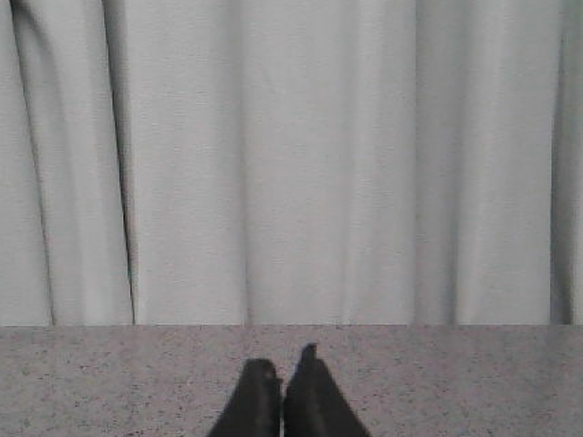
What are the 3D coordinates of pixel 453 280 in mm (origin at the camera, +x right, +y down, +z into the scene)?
(155, 59, 649)

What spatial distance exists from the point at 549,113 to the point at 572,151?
2.05 inches

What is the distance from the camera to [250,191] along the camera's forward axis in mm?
638

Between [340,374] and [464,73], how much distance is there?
284 mm

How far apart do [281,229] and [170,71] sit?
0.18m

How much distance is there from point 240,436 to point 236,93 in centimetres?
53.3

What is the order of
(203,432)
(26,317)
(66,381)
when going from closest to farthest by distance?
(203,432), (66,381), (26,317)

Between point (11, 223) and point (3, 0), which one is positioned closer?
point (3, 0)

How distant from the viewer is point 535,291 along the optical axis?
652mm

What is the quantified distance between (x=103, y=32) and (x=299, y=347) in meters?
0.31

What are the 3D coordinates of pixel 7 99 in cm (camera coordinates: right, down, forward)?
(-23.8, -10.0, 56.7)

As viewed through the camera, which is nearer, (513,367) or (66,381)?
(66,381)

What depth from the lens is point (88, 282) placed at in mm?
614

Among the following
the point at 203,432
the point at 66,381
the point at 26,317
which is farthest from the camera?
the point at 26,317

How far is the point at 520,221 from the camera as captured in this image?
24.77 inches

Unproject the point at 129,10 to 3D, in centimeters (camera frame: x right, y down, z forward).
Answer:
(-13.2, -17.0, 55.3)

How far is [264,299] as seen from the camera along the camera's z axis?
2.161ft

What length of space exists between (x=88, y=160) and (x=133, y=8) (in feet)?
0.44

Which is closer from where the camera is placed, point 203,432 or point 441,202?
point 203,432

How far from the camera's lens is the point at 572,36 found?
0.62 meters

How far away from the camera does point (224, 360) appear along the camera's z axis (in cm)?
56.1

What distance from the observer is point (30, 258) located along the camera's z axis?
0.60 meters

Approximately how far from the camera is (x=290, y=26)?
60.3cm
